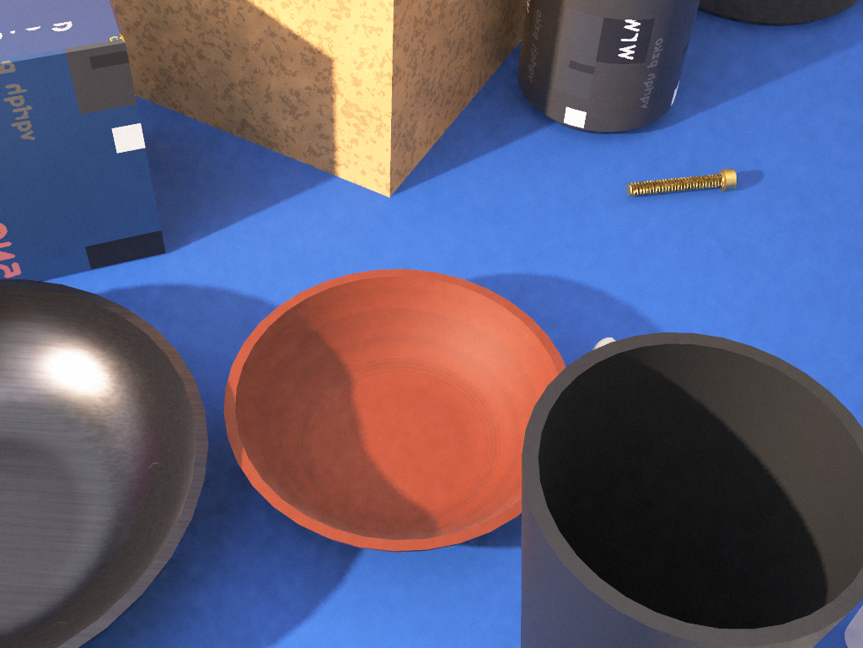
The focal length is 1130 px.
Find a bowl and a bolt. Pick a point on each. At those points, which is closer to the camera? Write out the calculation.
Bowl: at (389, 408), depth ≈ 33.1 cm
Bolt: at (685, 183), depth ≈ 39.9 cm
Compare the depths: 33.1 < 39.9
Closer: bowl
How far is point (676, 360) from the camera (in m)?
0.228
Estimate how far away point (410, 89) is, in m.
0.375
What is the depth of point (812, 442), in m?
0.223
